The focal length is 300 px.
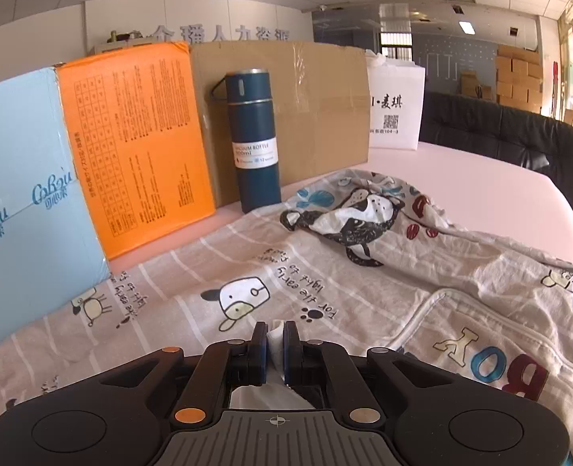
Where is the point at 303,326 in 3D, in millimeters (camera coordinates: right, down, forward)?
(14, 76, 236)

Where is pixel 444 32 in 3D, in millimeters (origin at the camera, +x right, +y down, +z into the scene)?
(3055, -3941, 4205)

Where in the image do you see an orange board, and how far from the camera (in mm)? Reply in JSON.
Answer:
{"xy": [137, 149], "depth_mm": 354}

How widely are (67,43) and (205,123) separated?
3.784m

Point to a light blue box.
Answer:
(10, 204)

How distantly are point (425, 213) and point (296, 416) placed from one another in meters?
0.324

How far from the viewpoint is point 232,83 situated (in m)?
0.360

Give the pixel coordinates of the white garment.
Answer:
[277, 336]

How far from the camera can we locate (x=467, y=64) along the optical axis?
14.087 feet

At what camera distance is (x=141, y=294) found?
0.301 meters

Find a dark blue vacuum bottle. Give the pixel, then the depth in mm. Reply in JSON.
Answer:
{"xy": [253, 140], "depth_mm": 397}

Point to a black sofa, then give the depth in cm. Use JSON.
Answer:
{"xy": [517, 140], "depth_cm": 118.8}

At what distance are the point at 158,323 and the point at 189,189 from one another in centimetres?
25.0

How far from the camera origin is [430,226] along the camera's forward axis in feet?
1.068

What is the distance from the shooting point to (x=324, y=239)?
1.150 feet

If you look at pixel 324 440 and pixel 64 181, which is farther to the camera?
pixel 64 181

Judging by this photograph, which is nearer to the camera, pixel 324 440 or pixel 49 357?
pixel 324 440

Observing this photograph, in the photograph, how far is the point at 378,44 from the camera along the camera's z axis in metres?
4.846

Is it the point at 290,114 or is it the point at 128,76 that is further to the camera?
the point at 290,114

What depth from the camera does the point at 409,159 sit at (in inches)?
27.68

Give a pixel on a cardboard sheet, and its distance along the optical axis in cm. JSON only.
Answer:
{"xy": [317, 113], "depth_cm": 54.1}

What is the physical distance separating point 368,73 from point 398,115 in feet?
0.625

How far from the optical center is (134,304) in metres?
0.285
